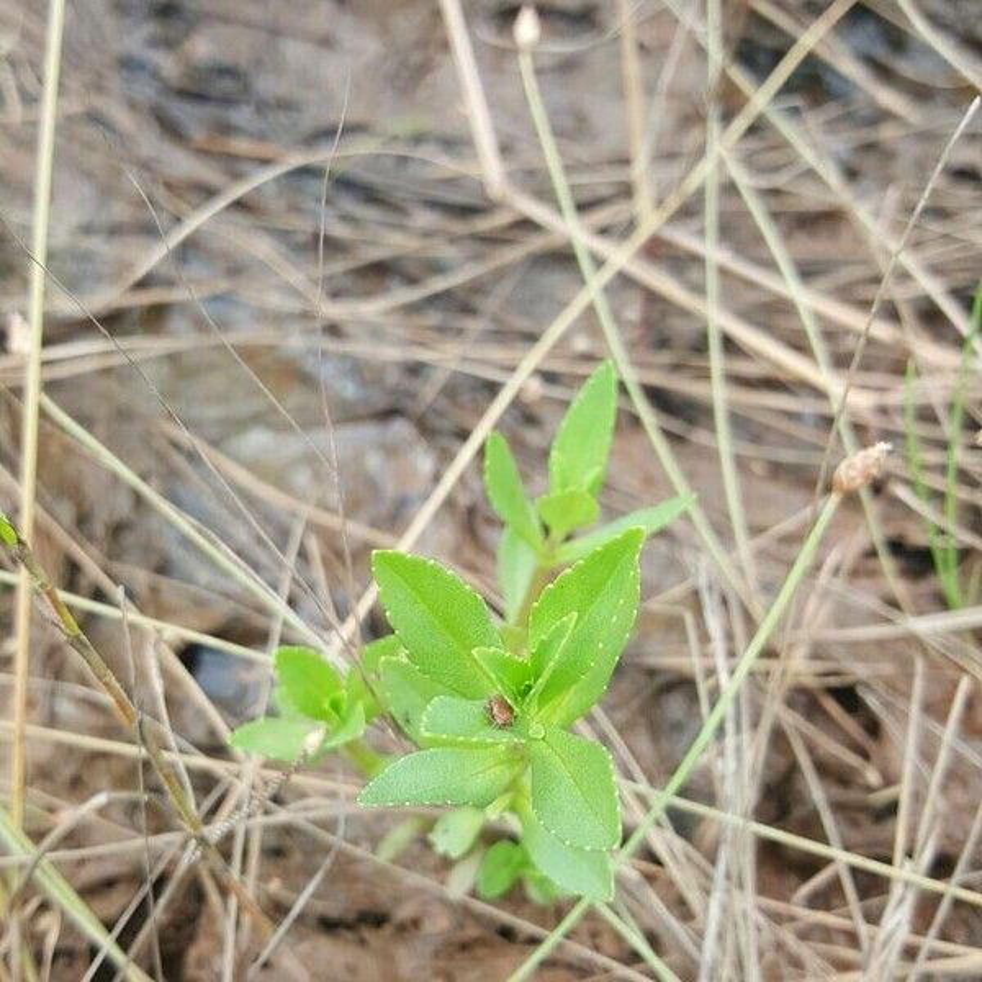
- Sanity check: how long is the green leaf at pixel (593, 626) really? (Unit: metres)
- I make the green leaf at pixel (593, 626) about 0.017 meters.
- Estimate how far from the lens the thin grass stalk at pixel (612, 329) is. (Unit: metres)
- Around 0.231 meters.
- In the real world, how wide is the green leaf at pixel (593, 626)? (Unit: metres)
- 0.008 meters, roughly.
